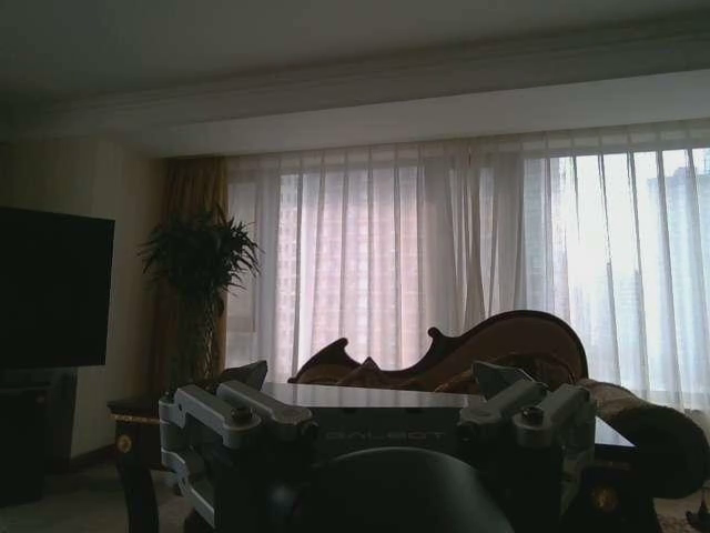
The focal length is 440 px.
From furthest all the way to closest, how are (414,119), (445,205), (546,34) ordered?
(445,205)
(414,119)
(546,34)

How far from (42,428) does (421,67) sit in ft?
9.472

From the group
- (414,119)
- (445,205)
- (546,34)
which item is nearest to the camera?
(546,34)

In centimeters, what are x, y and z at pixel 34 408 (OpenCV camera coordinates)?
(-173.3, 76.3, 236.6)

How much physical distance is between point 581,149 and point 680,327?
51.96 inches

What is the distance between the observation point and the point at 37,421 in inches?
93.17

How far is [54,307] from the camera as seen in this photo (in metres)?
2.550

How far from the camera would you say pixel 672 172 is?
9.288 feet

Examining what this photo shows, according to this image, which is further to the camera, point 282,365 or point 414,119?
point 282,365

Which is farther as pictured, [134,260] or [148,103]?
[134,260]

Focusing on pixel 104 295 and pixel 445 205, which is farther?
pixel 445 205

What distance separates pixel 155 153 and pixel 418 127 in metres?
2.010

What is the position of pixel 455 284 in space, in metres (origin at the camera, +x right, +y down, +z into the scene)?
(0.748, 0.110, 3.089)

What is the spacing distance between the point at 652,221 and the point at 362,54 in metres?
2.150

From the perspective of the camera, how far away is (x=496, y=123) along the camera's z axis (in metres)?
2.749

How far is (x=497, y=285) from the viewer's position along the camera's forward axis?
9.970 ft

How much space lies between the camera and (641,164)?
9.442 ft

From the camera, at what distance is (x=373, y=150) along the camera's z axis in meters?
3.340

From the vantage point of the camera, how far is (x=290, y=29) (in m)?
2.172

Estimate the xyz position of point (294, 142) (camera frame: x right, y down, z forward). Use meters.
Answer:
(-0.400, -0.914, 3.134)

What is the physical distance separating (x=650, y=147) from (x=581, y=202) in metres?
0.565

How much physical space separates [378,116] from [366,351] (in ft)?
5.331

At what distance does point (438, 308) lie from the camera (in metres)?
3.103
